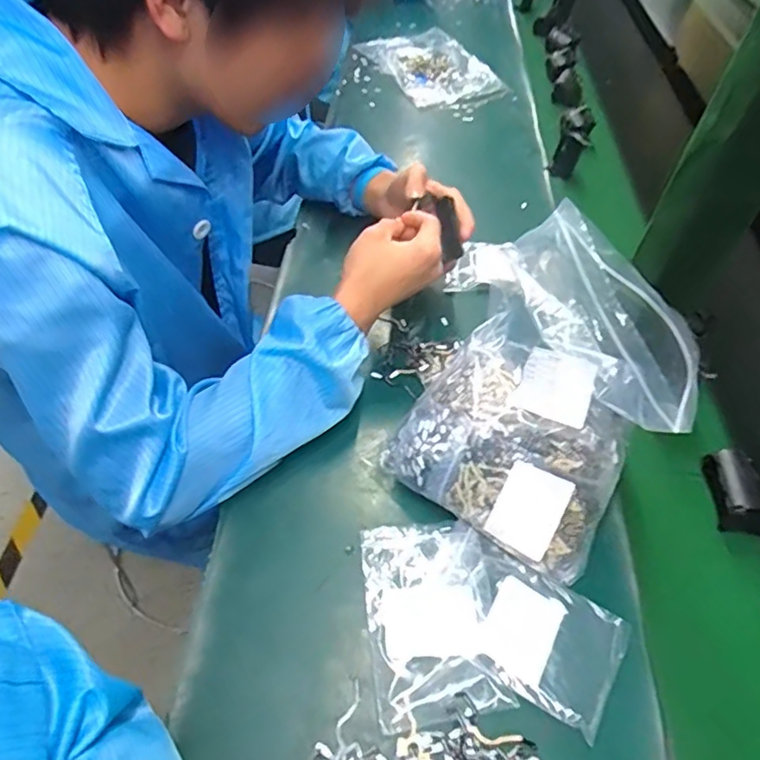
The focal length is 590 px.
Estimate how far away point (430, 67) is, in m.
1.067
